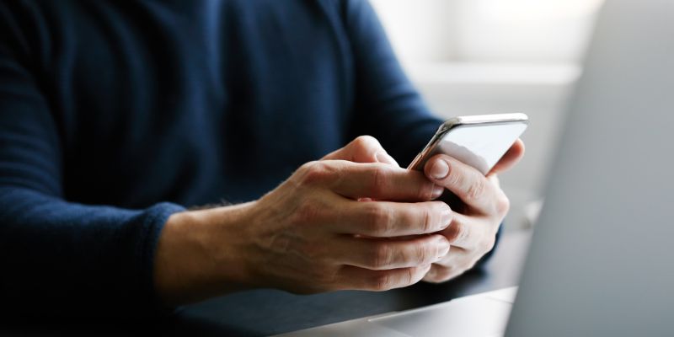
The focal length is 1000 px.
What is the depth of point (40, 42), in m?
0.92
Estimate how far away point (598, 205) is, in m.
0.52
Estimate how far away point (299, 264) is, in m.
0.69
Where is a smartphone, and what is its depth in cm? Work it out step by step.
Pixel: (474, 140)
Edges: (409, 164), (526, 125)
Size in the image = sqrt((526 - 409)^2 + (164 - 125)^2) = 123 px
True size ≈ 8.0 cm
Distance = focal length * true size / size in the image = 1000 * 8.0 / 123 = 65.0 cm
